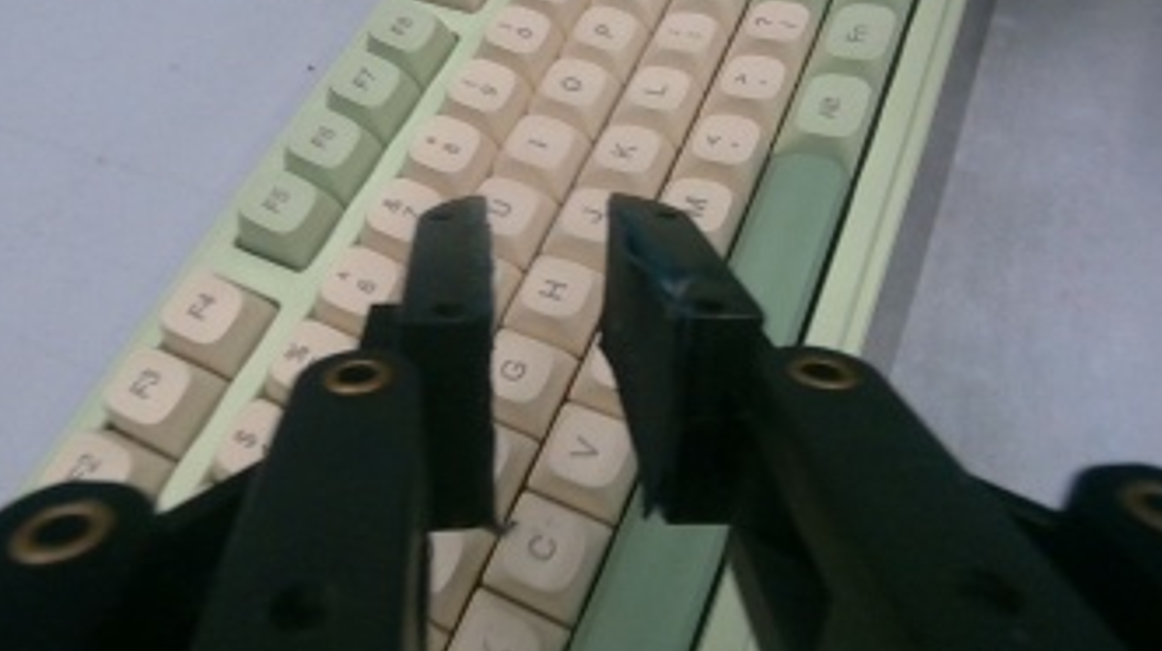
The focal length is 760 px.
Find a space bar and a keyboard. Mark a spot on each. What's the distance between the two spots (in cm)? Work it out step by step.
Space bar: at (645, 614), depth ≈ 12.3 cm
Keyboard: at (673, 47), depth ≈ 17.9 cm
Offset across the image ≈ 11.3 cm
Depth offset = 17.9 - 12.3 = 5.6 cm
Total distance = √(offset across the image² + depth offset²) = √(11.3² + 5.6²) = 12.6 cm
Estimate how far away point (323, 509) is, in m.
0.061
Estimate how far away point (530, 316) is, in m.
0.151
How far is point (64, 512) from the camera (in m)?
0.062
